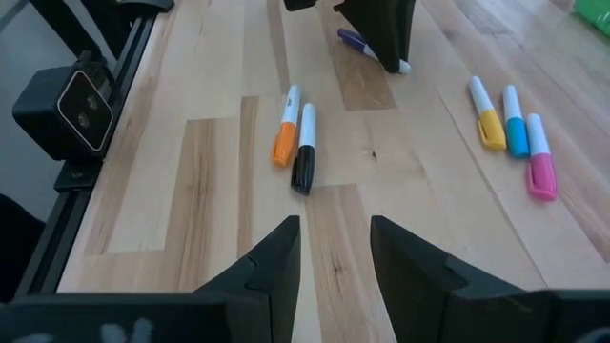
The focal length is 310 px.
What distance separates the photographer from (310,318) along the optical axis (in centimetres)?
16.4

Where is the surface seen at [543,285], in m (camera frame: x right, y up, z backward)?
(0.137, -0.065, -0.178)

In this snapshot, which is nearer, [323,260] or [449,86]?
[323,260]

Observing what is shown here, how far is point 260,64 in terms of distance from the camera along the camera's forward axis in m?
0.30

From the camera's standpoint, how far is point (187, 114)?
0.26 metres

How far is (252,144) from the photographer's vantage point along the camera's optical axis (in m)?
0.24

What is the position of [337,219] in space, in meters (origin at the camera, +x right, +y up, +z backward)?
(0.020, -0.030, -0.200)

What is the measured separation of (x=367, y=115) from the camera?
10.26 inches

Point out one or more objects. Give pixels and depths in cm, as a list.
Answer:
- markers [291,137]: 22.9 cm

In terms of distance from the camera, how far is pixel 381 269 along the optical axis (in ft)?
0.30

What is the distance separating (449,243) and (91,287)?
211 millimetres

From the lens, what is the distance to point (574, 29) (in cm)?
35.8

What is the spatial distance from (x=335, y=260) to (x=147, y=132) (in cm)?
17.4

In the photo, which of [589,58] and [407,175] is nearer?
[407,175]

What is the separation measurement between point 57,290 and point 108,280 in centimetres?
2.6

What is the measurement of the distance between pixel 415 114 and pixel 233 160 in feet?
0.51

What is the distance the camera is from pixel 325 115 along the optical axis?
10.21 inches
